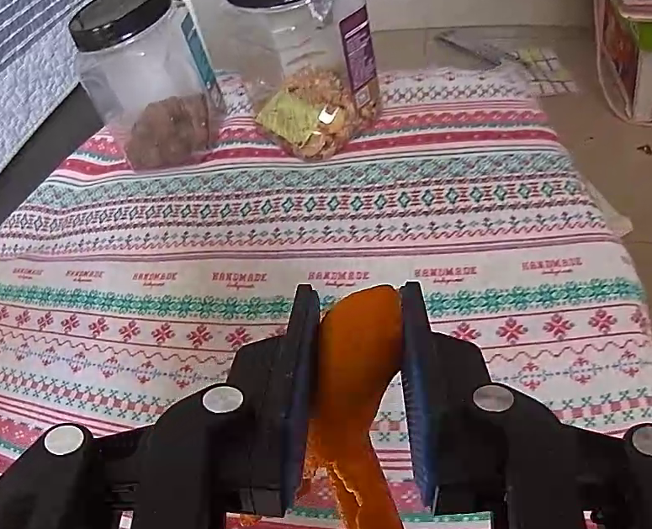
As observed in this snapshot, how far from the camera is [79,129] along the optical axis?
0.799 metres

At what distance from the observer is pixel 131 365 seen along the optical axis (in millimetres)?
338

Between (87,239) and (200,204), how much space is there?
0.115 metres

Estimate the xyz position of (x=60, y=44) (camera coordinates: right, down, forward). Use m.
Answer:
(-0.444, -0.339, 0.716)

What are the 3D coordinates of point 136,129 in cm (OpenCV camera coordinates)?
(-17.3, -11.6, 43.6)

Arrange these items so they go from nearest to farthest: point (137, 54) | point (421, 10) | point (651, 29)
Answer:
point (137, 54) → point (651, 29) → point (421, 10)

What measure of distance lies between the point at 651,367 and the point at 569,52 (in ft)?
2.909

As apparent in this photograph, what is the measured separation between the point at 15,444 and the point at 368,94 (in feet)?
1.309

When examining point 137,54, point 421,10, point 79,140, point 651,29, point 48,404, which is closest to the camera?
point 48,404

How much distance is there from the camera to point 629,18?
22.61 inches

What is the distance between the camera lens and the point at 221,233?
1.317 ft

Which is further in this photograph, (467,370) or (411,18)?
(411,18)

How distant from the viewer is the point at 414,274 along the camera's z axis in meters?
0.342

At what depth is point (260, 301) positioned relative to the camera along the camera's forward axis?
0.356 meters

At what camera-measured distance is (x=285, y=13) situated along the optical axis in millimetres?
338

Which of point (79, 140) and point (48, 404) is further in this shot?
point (79, 140)

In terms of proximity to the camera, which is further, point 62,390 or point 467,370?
point 62,390

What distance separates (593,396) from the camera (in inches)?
10.16

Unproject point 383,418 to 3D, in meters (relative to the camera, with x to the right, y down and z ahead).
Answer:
(0.031, 0.088, 0.286)

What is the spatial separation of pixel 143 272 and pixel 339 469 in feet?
1.056

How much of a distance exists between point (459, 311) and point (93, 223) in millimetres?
331

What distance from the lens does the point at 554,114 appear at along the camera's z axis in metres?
0.817

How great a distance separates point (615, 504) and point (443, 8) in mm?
1174
